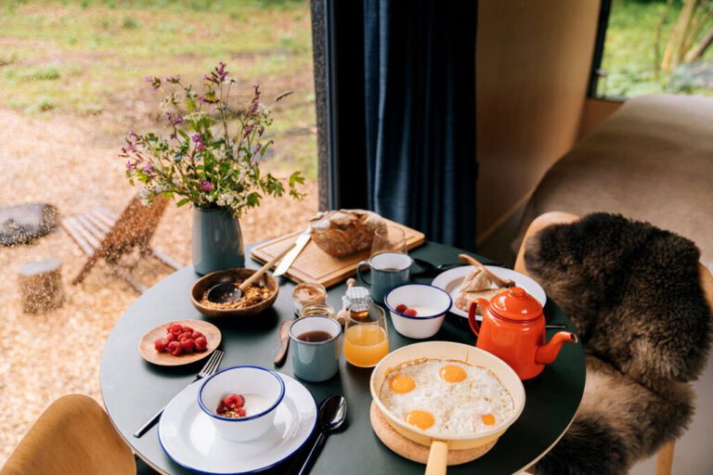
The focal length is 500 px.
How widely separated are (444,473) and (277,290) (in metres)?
0.60

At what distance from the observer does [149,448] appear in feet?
2.57

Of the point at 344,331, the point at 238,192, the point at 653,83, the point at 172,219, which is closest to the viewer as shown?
the point at 344,331

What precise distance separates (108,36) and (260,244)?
74 centimetres

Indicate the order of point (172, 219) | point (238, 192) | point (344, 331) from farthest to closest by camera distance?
point (172, 219)
point (238, 192)
point (344, 331)

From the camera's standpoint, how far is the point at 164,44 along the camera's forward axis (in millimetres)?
1561

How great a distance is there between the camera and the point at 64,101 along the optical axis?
1390mm

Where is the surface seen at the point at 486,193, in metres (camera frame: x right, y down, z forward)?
(0.77, -0.26, 2.96)

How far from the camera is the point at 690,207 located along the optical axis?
203 cm

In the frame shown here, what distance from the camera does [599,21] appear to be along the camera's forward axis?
4.71 m

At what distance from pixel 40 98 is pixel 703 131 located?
10.3 feet

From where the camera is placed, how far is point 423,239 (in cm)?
149

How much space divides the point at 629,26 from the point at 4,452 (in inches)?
220

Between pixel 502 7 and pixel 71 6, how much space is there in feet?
6.57

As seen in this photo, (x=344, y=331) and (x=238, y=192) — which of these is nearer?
(x=344, y=331)

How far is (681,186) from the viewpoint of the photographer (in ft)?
7.06

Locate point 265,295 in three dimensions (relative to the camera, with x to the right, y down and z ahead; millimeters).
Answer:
(-211, 134, 1148)

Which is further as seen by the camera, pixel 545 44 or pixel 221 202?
pixel 545 44

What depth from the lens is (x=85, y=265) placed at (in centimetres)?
158

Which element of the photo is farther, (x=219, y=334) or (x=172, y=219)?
(x=172, y=219)

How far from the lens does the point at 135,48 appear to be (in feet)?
4.90

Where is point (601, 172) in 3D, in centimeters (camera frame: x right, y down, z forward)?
(114, -30, 231)

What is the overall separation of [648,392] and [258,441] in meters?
1.01
